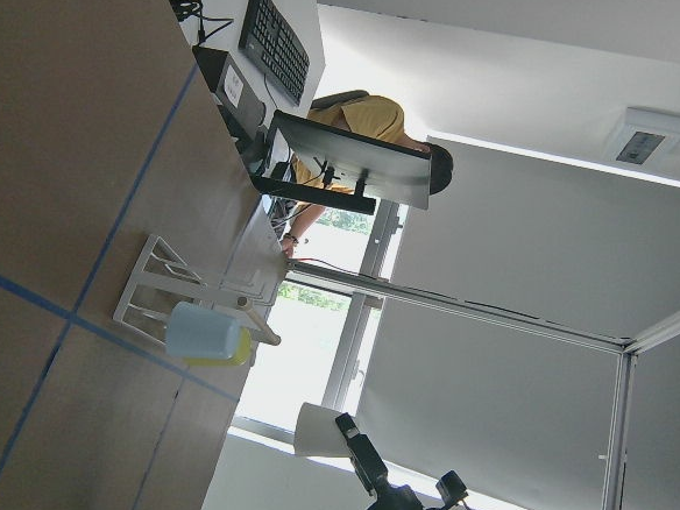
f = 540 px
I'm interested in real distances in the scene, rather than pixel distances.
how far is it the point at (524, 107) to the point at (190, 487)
approx. 2.18 metres
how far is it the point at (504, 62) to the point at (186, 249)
approx. 1.89 metres
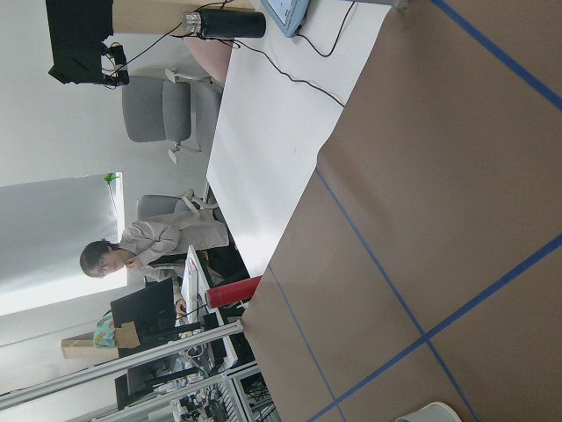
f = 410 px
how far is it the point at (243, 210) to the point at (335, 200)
approx. 0.75 metres
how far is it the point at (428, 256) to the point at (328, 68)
approx. 0.52 metres
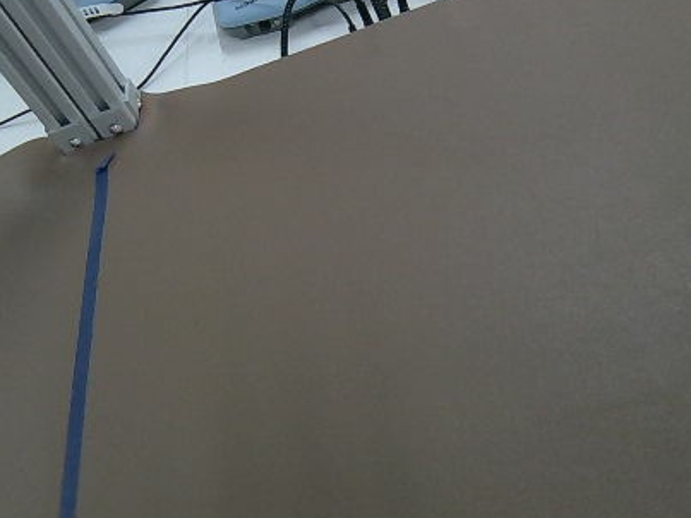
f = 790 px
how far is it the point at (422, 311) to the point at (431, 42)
approx. 0.21 metres
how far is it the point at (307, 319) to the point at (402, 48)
approx. 0.21 metres
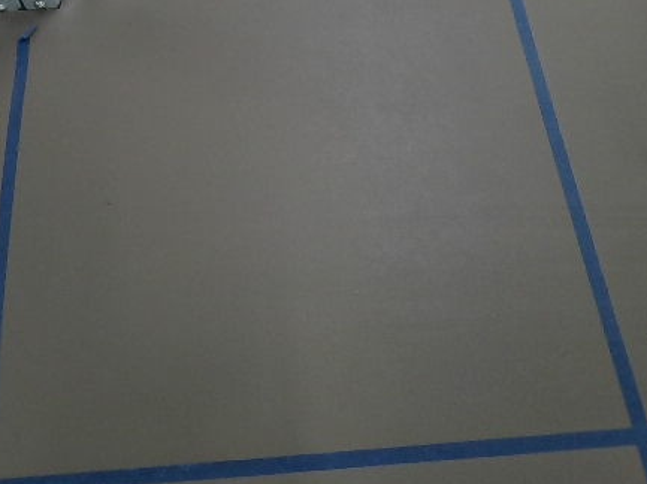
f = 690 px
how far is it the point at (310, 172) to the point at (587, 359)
approx. 0.22 metres
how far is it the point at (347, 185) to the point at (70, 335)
approx. 0.21 metres
